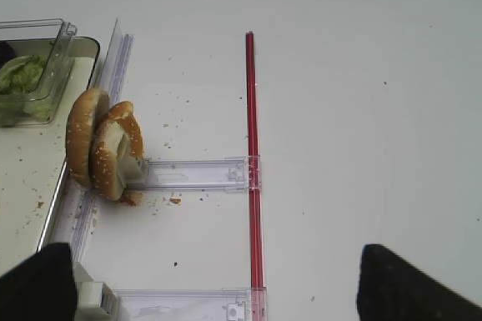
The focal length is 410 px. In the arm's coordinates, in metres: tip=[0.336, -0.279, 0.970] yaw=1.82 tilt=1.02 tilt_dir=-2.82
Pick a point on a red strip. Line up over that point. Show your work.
Red strip: pixel (254, 208)
Where the gripper would land: below the image
Offset right in the image: about 0.012 m
Offset up in the image: about 0.142 m
Image right, in the arm's axes = (cos(yaw), sin(yaw)) = (cos(1.82), sin(1.82)) = (-0.247, 0.969)
Image up, in the arm's axes = (-sin(yaw), cos(yaw)) = (-0.969, -0.247)
Move = offset right * image right + offset up * image up = 0.012 * (-0.247, 0.969) + 0.142 * (-0.969, -0.247) = (-0.141, -0.023) m
New position = tip + move = (0.336, -0.279) + (-0.141, -0.023) = (0.195, -0.302) m
Distance to move = sqrt((-0.141)^2 + (-0.023)^2) = 0.143 m
Lined up to begin with (within 0.02 m)? 0.143 >= 0.02, so no
